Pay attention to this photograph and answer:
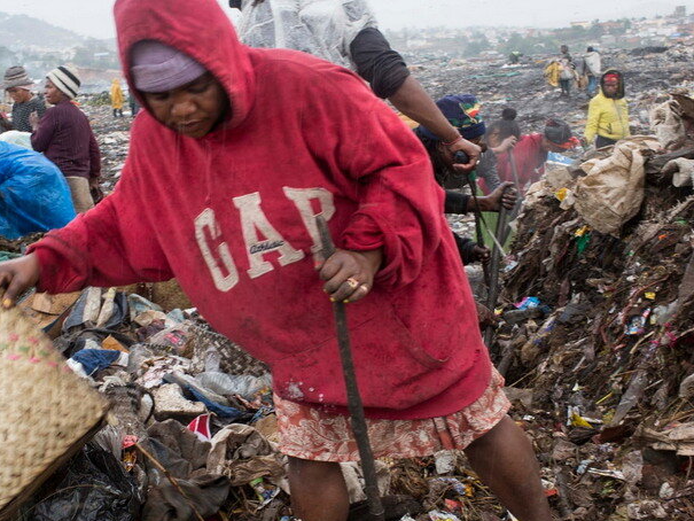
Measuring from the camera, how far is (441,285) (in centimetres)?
185

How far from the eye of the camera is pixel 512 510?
2087 mm

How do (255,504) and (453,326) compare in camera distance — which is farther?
(255,504)

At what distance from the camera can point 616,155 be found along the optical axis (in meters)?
4.21

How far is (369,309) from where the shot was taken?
1.78 metres

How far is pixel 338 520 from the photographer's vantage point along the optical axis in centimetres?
198

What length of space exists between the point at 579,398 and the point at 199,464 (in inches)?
70.9

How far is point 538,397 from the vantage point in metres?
3.65

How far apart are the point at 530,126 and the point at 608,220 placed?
33.9 ft

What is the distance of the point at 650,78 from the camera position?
58.9ft

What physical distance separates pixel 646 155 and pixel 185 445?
9.98 feet

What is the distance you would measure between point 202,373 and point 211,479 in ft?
4.43

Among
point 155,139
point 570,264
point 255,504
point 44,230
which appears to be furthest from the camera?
point 44,230

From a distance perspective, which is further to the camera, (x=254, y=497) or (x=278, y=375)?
(x=254, y=497)

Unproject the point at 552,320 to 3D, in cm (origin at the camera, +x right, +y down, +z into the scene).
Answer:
(119, 35, 428)

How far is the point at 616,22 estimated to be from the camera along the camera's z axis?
188ft

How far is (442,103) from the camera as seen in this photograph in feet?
15.4

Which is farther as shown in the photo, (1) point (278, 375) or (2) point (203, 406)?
(2) point (203, 406)

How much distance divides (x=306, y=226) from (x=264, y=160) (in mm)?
183

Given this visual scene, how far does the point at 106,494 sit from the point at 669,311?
2.52 m

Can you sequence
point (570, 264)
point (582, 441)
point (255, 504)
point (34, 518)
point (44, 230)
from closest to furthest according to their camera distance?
point (34, 518) → point (255, 504) → point (582, 441) → point (570, 264) → point (44, 230)

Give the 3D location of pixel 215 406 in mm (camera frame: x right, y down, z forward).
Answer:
(-651, 722, 3527)

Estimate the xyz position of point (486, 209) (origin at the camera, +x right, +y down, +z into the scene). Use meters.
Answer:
(0.75, -0.27, 3.98)
